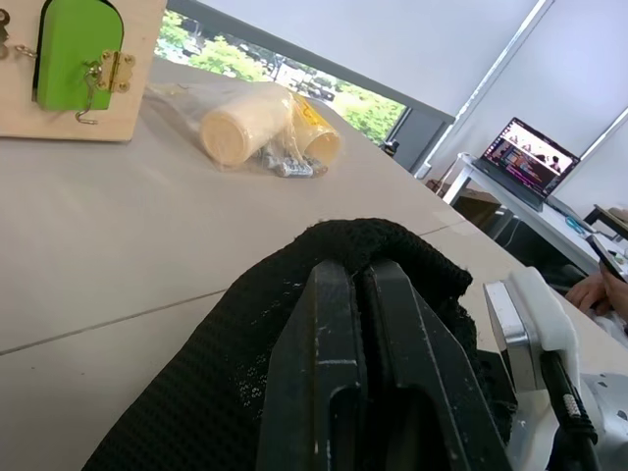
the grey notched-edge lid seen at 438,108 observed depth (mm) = Grey notched-edge lid not found.
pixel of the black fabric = 225,373
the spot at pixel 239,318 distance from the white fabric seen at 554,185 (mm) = Not visible.
